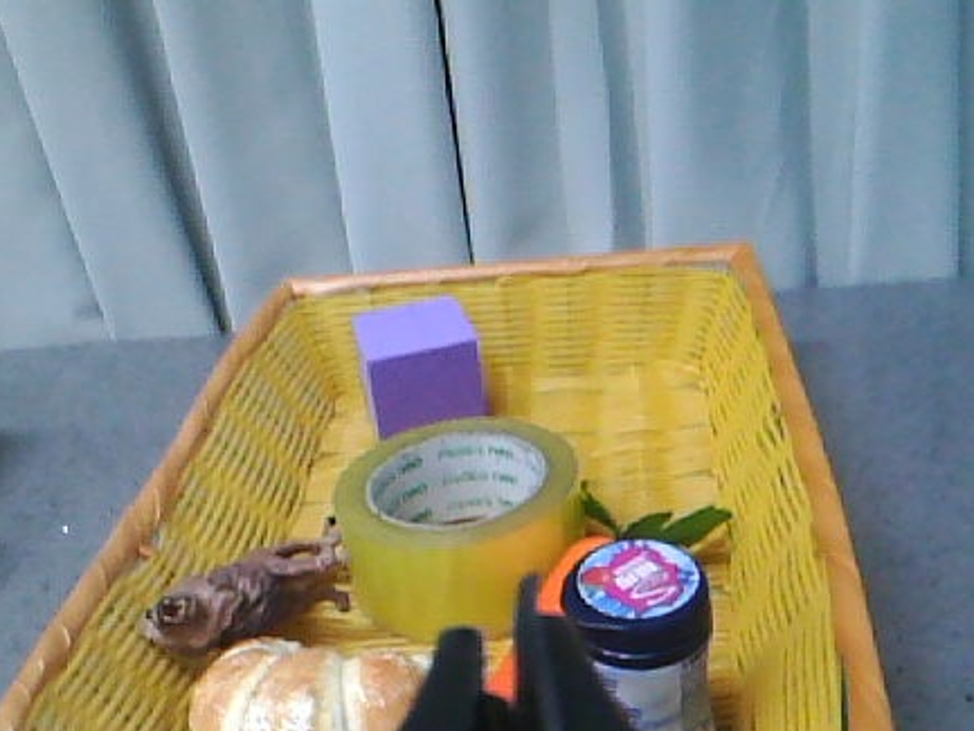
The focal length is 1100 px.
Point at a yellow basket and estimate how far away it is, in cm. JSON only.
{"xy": [799, 570], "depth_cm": 41.2}
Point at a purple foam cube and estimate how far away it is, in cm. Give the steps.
Pixel: (421, 363)
Opposite edges: (365, 377), (481, 350)
Size in the image = sqrt((481 - 365)**2 + (377 - 350)**2) = 119 px
Real size ~ 6.3 cm
Depth = focal length * real size / size in the image = 1100 * 6.3 / 119 = 58.2 cm
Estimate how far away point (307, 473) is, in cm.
59.9
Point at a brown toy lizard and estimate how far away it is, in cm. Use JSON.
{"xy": [241, 592], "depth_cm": 43.8}
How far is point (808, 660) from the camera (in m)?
0.38
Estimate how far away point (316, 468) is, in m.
0.60
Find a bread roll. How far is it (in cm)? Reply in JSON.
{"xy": [318, 709], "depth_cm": 37.1}
